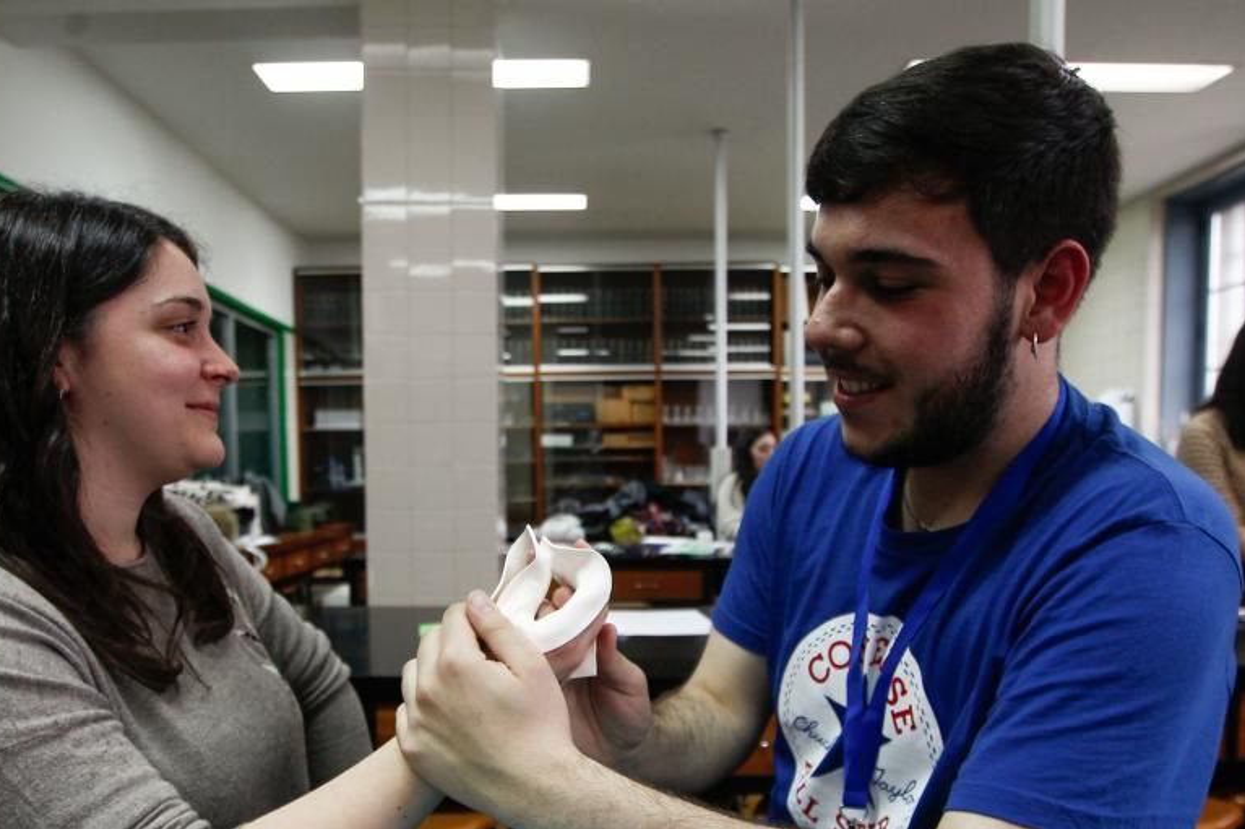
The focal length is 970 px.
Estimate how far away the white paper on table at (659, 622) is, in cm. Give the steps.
Endpoints: (608, 622), (711, 622)
True size ≈ 25.6 cm
Apparent size = 711 − 608 = 103 px
Distance = focal length × true size ÷ apparent size = 970 × 25.6 ÷ 103 = 241.1 cm
